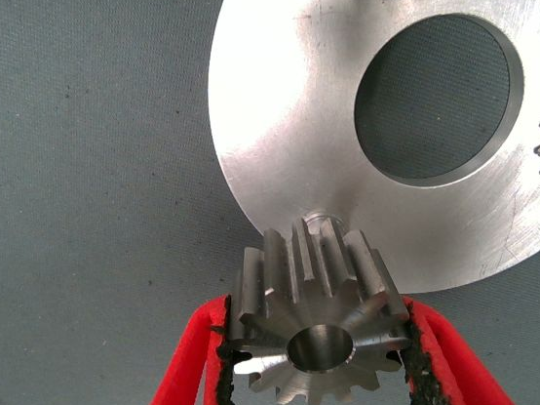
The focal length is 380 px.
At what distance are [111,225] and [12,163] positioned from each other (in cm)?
3.9

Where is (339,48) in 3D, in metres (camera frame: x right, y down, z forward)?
(0.020, -0.045, 0.112)

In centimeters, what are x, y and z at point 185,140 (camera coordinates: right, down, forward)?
(-2.8, -2.1, 13.0)

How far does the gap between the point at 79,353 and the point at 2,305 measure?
0.124ft

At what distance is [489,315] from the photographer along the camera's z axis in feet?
0.529

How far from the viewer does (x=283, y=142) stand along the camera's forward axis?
123 millimetres

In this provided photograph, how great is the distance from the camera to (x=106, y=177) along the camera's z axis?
0.136m

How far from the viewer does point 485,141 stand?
0.428 ft

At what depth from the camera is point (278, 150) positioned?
124mm

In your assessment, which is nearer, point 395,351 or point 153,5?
point 395,351

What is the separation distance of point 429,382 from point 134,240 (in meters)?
0.114

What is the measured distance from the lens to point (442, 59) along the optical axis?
120 mm

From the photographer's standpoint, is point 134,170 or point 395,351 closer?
point 395,351

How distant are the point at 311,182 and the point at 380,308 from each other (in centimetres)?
5.7

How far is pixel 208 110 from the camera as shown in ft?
0.414

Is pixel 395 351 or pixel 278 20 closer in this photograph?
pixel 395 351

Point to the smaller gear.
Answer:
(316, 326)

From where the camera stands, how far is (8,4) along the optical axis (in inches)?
4.54
